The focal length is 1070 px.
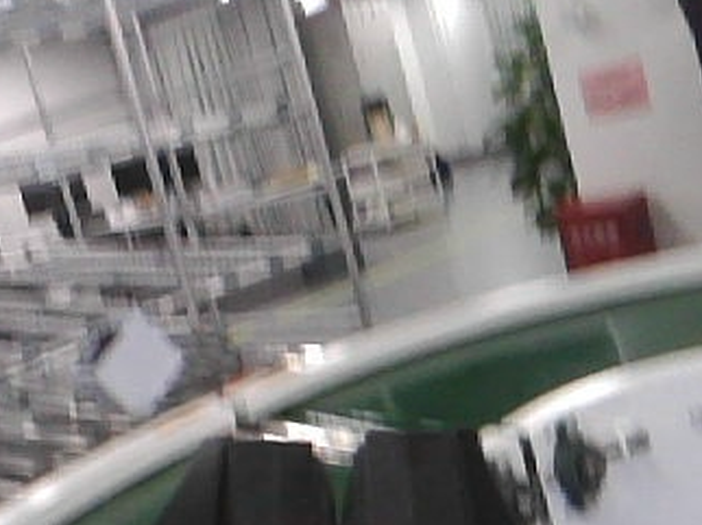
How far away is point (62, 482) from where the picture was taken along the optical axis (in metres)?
1.34

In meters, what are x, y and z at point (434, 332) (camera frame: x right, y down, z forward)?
(0.129, 0.108, 1.672)

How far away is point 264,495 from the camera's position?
0.345ft

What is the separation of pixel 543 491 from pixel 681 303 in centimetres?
59.6

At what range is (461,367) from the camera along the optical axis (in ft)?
5.05

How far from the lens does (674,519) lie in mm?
1180

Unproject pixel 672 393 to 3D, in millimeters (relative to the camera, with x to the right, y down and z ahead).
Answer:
(347, 141, 1178)

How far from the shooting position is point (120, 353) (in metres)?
1.89

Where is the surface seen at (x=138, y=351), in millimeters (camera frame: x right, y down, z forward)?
(-377, 159, 1911)

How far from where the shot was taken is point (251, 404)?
1.52 metres

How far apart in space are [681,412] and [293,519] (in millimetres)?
1142

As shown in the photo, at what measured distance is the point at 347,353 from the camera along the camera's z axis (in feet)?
5.39

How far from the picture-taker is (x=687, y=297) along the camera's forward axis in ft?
5.27

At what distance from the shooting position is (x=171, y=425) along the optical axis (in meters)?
1.47
